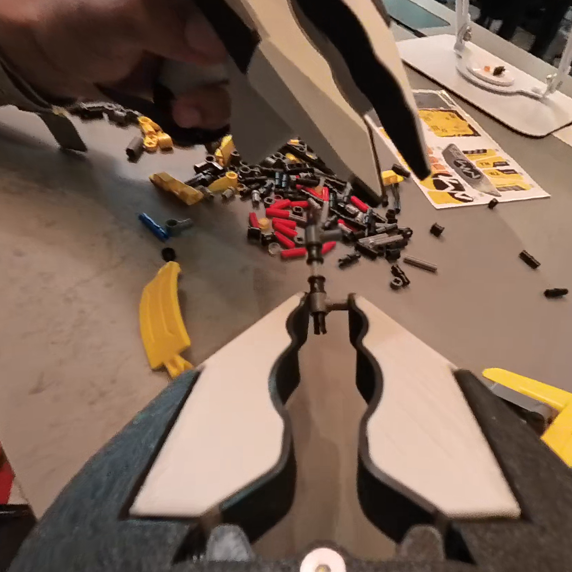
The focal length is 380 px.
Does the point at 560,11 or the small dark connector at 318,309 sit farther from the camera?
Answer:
The point at 560,11.
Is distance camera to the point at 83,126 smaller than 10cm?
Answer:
Nope.
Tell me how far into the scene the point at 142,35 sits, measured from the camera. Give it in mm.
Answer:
Approx. 178mm.
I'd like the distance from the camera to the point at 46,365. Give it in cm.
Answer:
Approx. 18.1cm.
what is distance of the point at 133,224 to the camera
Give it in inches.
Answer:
Approx. 9.7in.
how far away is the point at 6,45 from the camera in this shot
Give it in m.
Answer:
Approx. 0.223m.
